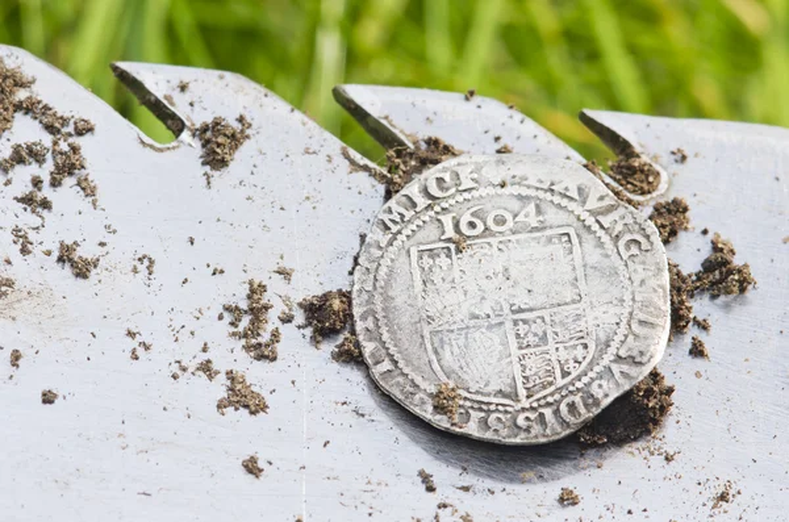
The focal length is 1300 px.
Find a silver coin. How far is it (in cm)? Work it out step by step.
Pixel: (509, 299)
Edges: (354, 296), (667, 299)
Size in the image = sqrt((667 - 354)^2 + (299 - 296)^2) = 313 px
True size: about 2.6 cm
Depth = focal length * true size / size in the image = 1300 * 2.6 / 313 = 10.8 cm
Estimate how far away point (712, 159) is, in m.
0.12
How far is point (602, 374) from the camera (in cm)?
10.6
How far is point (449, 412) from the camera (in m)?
0.10
